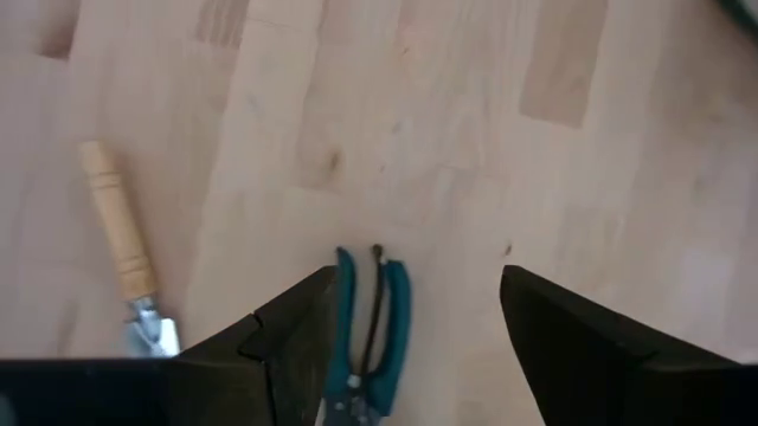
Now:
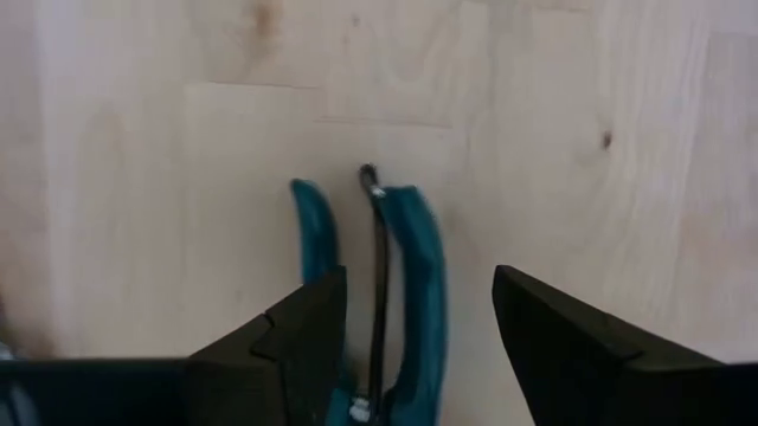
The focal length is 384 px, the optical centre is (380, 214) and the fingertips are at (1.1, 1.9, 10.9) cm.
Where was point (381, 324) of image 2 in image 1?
[372, 336]
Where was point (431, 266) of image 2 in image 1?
[403, 307]
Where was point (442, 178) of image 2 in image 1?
[417, 258]
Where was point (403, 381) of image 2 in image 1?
[380, 367]
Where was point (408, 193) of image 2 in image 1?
[398, 264]
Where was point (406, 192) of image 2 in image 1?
[397, 263]
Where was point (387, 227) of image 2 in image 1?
[385, 282]
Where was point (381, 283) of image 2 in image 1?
[375, 310]
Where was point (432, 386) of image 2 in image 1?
[397, 372]
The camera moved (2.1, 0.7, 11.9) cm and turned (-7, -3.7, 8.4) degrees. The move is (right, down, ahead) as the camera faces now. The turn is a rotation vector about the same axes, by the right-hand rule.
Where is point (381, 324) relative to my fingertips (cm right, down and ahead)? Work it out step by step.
Same point in image 1: (372, 336)
Lens distortion: small
Corrected for the turn = (372, 336) rotated by (7, 3.7, -8.4) degrees = (411, 284)
Parallax in y = 284 - 324 = -40 px
Pixels from centre = 284 - 214 = 70 px
Depth = (focal length * move down - pixels from centre * move ahead) / parallax = (384 * 0.7 - 70 * 11.9) / (-40) = (268.8 - 833) / (-40) = -564.2 / (-40) = 14.1 cm
Right of the camera = (x - centre x) * depth / focal length = (381 - 380) * 14.1 / 384 = 0.0 cm
Down from the camera = (y - centre y) * depth / focal length = (324 - 214) * 14.1 / 384 = 4.0 cm
Offset = (right, down, depth) - fingertips = (0.0, 4.0, 14.1) - (1.1, 1.9, 10.9) = (-1.1, 2.1, 3.2) cm
Is that point where the fingertips would close? no
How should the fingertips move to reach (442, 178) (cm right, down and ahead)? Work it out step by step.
Same point in image 1: (417, 258)
Lens distortion: small
Corrected for the turn = (417, 258) rotated by (7, 3.7, -8.4) degrees = (445, 204)
Parallax in y = 204 - 178 = 26 px
Pixels from centre = 204 - 214 = -10 px
Depth = (focal length * move down - pixels from centre * move ahead) / parallax = (384 * 0.7 - (-10) * 11.9) / 26 = (268.8 - (-119)) / 26 = 387.8 / 26 = 14.9 cm
Right of the camera = (x - centre x) * depth / focal length = (442 - 380) * 14.9 / 384 = 2.4 cm
Down from the camera = (y - centre y) * depth / focal length = (178 - 214) * 14.9 / 384 = -1.4 cm
Offset = (right, down, depth) - fingertips = (2.4, -1.4, 14.9) - (1.1, 1.9, 10.9) = (1.3, -3.3, 4.0) cm
Is that point where the fingertips would close? no
